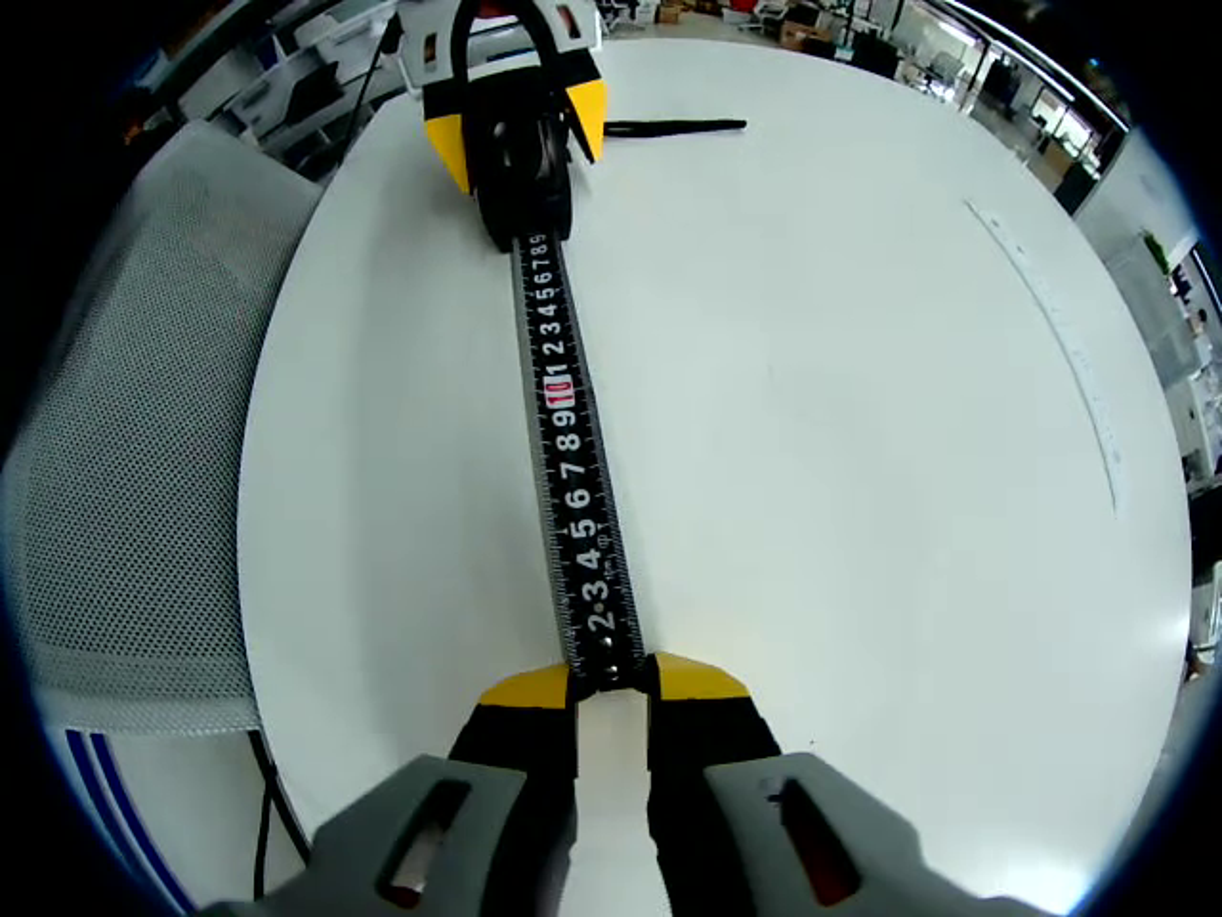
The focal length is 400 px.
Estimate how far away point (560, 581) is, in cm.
12.1
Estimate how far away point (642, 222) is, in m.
0.18
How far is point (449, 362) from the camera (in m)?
0.16
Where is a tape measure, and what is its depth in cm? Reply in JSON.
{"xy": [587, 564], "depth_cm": 12.3}
